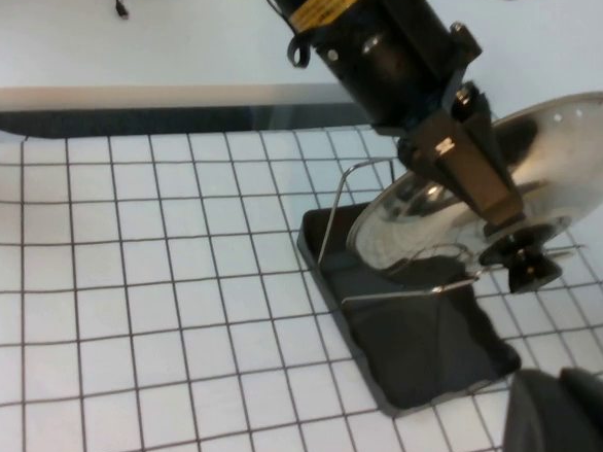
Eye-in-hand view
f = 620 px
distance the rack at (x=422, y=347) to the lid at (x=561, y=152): 0.237 m.
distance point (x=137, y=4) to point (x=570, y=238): 0.573 m.
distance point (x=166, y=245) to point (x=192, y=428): 0.179 m.
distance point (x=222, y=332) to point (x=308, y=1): 0.324 m.
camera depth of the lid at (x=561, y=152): 0.383 m.
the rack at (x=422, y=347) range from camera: 0.557 m.
